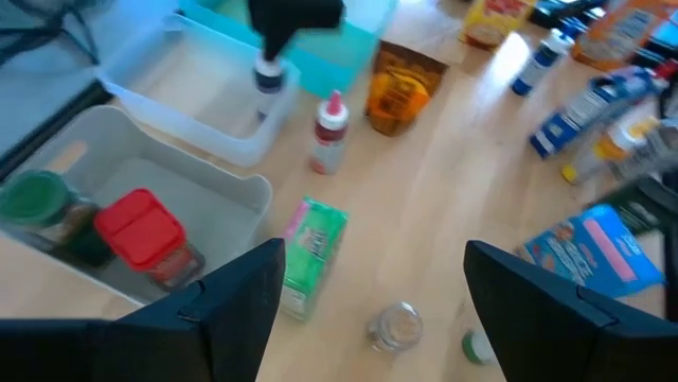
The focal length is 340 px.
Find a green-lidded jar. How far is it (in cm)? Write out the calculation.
Location: (43, 207)
Edge pixels: (47, 240), (73, 191)
Size in the image = sqrt((73 - 47)^2 + (240 - 191)^2) = 55 px
Actual size: about 4.1 cm
Distance = focal length * actual size / size in the image = 340 * 4.1 / 55 = 25.3 cm
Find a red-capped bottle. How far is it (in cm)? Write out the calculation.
Location: (333, 110)
Edge pixels: (314, 130), (346, 134)
Size in the image = sqrt((346 - 314)^2 + (134 - 130)^2) = 32 px
Actual size: about 3.3 cm
Distance = focal length * actual size / size in the image = 340 * 3.3 / 32 = 35.1 cm
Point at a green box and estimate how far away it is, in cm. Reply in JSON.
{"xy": [314, 233], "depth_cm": 24.9}
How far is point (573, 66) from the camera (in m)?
0.590
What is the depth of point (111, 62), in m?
0.383
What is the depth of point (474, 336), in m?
0.334
